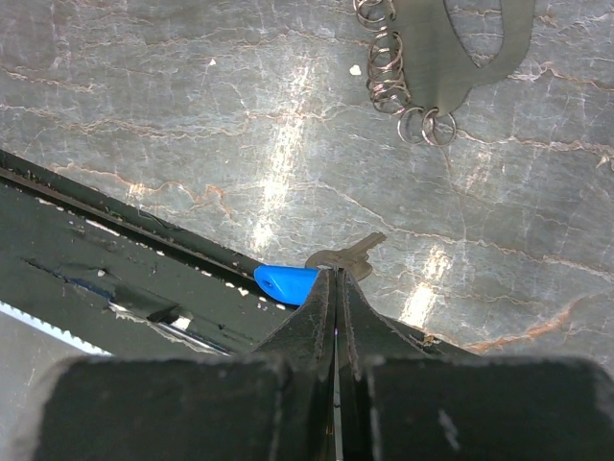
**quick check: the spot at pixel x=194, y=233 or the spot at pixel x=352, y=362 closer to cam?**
The spot at pixel x=352, y=362.

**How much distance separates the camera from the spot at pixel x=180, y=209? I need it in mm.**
324 millimeters.

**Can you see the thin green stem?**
No.

